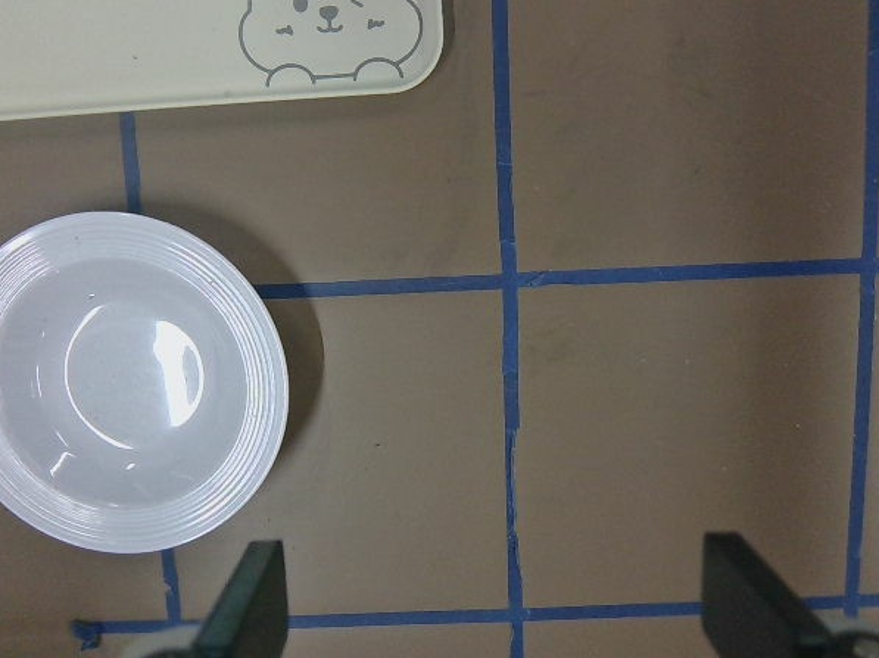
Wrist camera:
<question>is the plate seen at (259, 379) more right than the gripper fingers</question>
<answer>nope</answer>
<question>How far must the jaws travel forward to reach the level of the plate in centimeters? Number only.</question>
<answer>27.7</answer>
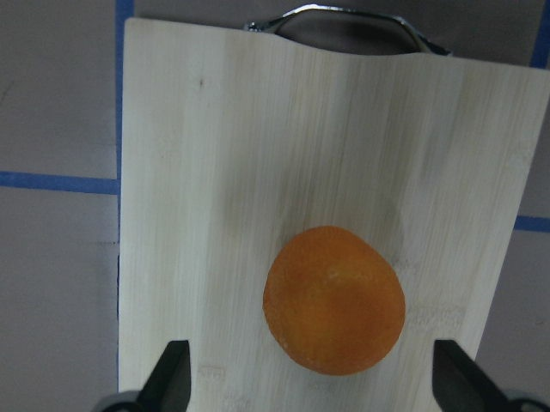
<question>is the orange more right than the gripper fingers</question>
<answer>yep</answer>
<question>How far must the jaws travel forward to reach the level of the cutting board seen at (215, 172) in centimeters? Number only.</question>
<answer>8.5</answer>
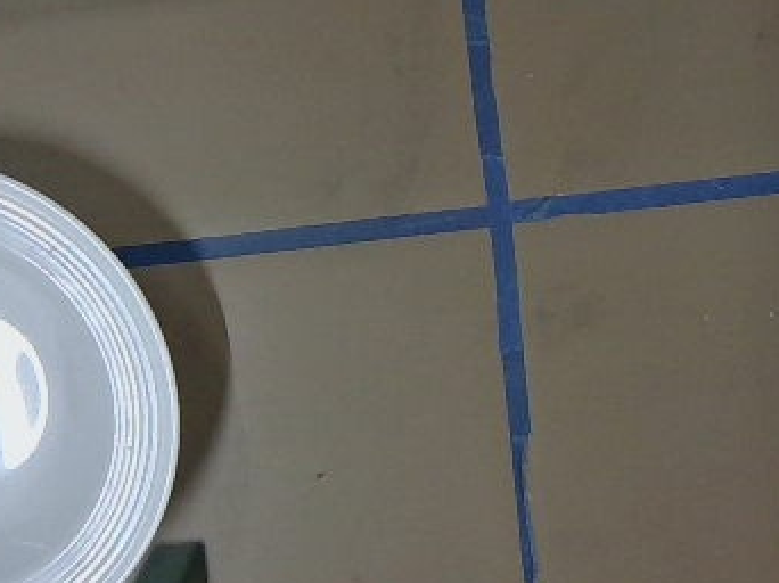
<question>is the round plate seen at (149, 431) more right than the gripper fingers</question>
<answer>nope</answer>
<question>How far must the jaws travel forward to reach the level of the round plate in centimeters? Number only.</question>
<answer>28.2</answer>
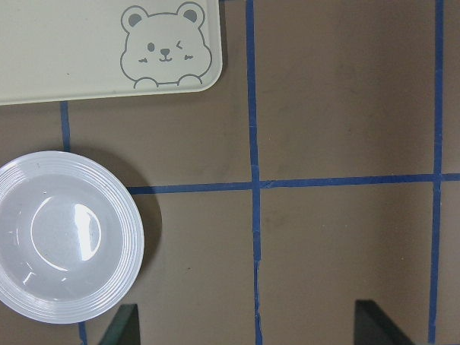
<question>is the tray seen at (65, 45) more right than the gripper fingers</question>
<answer>nope</answer>
<question>How far must the jaws travel forward to reach the level of the tray in centimeters? Number only.</question>
<answer>30.7</answer>
